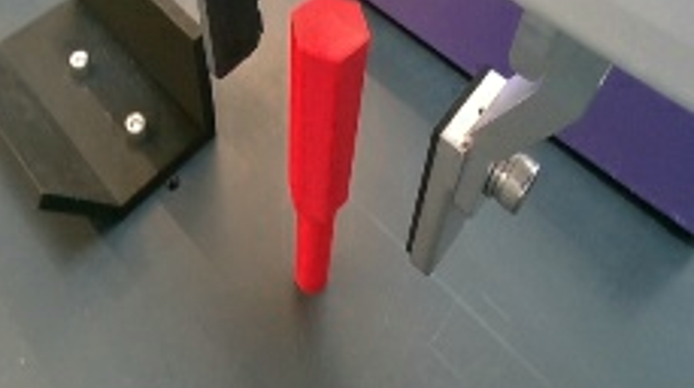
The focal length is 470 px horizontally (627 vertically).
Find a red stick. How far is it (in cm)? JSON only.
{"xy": [328, 34], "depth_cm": 12.6}
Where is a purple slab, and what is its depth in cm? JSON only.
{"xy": [643, 140], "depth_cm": 21.3}
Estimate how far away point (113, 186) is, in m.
0.220
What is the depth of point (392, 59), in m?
0.271
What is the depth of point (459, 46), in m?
0.259
